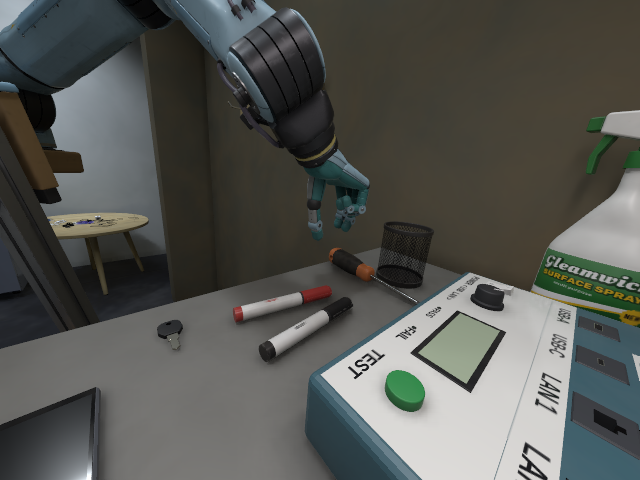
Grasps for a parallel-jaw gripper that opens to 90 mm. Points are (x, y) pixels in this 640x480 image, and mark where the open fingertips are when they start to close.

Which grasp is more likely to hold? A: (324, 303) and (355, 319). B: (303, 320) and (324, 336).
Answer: B

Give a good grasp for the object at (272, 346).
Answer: [[293, 319], [328, 342]]

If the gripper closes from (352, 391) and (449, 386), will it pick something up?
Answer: Yes

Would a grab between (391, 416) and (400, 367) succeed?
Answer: Yes

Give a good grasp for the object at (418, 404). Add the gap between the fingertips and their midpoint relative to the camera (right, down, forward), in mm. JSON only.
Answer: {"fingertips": [[368, 374], [445, 412]], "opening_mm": 44, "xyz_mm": [50, 90, 136]}

